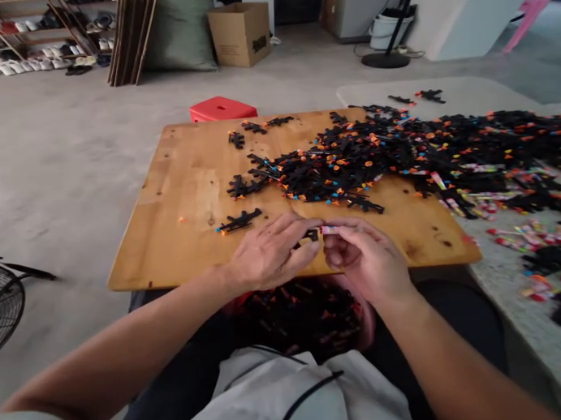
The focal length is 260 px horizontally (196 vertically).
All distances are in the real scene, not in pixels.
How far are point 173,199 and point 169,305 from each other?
1.182 ft

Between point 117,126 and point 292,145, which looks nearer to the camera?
point 292,145

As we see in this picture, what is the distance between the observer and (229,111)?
3.655 feet

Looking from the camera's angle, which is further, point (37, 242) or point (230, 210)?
point (37, 242)

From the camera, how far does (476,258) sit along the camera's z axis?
50.9 cm

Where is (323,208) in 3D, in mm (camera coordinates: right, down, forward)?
(91, -9, 574)

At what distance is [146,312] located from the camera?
1.034 ft

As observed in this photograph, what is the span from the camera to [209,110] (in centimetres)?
114.5

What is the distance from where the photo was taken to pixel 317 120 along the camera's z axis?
0.785m

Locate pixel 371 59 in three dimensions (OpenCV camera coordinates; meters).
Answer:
(0.876, -1.933, 2.304)

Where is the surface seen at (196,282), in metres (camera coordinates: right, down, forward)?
(-0.107, 0.120, 0.338)

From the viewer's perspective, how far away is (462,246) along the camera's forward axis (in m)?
0.520

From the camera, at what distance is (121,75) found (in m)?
2.015

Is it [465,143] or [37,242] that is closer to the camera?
[465,143]

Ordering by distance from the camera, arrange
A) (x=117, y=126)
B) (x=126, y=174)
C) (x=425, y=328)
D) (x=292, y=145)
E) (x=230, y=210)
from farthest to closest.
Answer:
(x=117, y=126), (x=126, y=174), (x=292, y=145), (x=230, y=210), (x=425, y=328)

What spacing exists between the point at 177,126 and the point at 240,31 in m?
1.992

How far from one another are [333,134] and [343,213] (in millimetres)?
317

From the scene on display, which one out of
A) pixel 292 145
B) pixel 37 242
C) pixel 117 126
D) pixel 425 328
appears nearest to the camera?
pixel 425 328

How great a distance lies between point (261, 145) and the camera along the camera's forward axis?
2.355ft

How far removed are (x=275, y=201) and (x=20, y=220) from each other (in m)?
1.363

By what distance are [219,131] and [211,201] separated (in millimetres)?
361

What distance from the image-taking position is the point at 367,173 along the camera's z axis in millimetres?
575

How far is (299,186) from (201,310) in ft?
1.231
